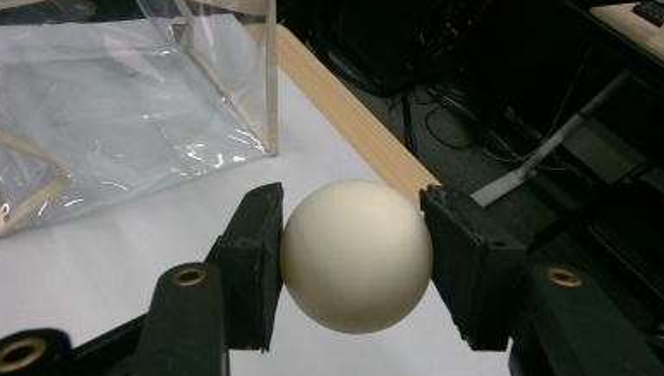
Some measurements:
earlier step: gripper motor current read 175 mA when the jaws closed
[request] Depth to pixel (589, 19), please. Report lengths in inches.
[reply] 32.7
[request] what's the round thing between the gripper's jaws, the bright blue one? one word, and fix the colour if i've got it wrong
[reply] cream
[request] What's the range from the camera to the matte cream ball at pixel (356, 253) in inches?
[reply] 3.2
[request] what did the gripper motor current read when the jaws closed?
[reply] it read 175 mA when the jaws closed.
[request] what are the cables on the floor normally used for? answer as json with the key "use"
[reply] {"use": "carrying power or data"}
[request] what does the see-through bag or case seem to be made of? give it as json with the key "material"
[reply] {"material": "clear plastic"}
